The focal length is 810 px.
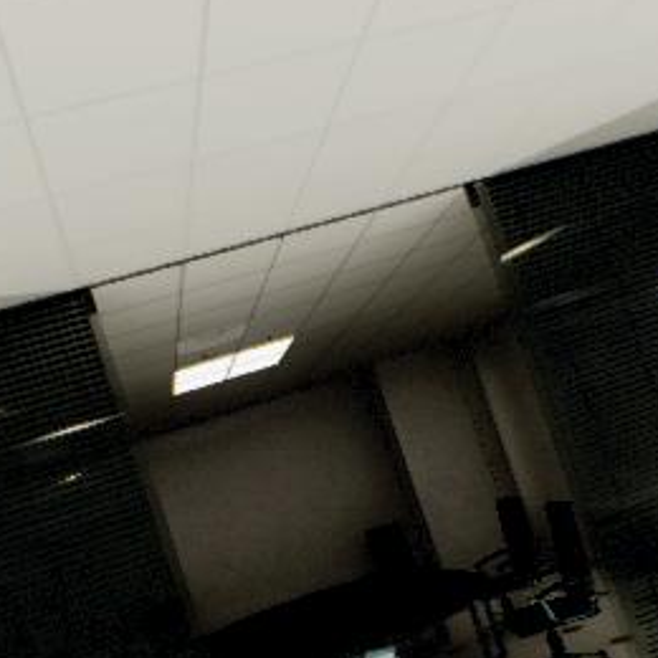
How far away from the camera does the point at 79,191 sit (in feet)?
9.30

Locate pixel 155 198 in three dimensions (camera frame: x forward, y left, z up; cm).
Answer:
(311, 65, 46)

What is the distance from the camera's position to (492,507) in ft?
31.5

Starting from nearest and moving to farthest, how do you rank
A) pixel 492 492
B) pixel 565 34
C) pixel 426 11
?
pixel 426 11 → pixel 565 34 → pixel 492 492

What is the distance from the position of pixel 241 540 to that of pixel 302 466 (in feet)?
3.77

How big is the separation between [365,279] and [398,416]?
4.41 meters

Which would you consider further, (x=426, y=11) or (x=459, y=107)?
(x=459, y=107)

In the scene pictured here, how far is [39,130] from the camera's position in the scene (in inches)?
94.3

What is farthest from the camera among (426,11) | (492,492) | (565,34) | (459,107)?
(492,492)

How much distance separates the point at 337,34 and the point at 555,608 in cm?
426

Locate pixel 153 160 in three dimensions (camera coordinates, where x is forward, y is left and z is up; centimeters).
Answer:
(282, 60, 54)

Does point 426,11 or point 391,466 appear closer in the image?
point 426,11

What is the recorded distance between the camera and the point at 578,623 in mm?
6686

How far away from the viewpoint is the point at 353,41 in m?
2.58

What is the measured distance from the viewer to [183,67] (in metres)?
2.37

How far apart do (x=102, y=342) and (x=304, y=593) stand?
5.56 metres

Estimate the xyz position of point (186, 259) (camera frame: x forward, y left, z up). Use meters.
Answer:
(3.86, 0.68, 0.29)

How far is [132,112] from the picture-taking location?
249 cm

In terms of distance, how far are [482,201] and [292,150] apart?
1.82 meters

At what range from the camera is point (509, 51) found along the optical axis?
3036 mm

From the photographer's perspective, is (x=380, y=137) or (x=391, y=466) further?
(x=391, y=466)

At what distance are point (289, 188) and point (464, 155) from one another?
88 cm

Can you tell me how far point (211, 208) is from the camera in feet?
11.2
